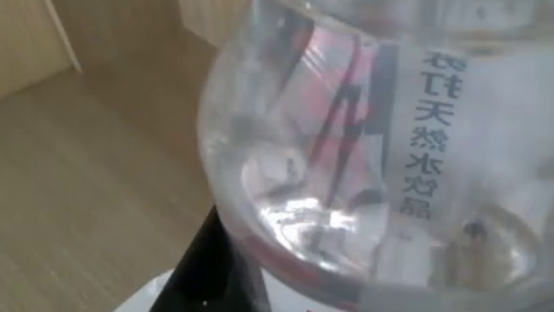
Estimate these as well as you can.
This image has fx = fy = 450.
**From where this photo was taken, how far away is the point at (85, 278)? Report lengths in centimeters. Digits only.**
37.5

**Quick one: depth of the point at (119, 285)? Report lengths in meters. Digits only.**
0.369

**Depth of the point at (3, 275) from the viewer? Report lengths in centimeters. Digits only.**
38.2

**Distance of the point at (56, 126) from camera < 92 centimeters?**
yes

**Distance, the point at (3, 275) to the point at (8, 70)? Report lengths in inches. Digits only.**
9.5

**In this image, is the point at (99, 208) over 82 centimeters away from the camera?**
no

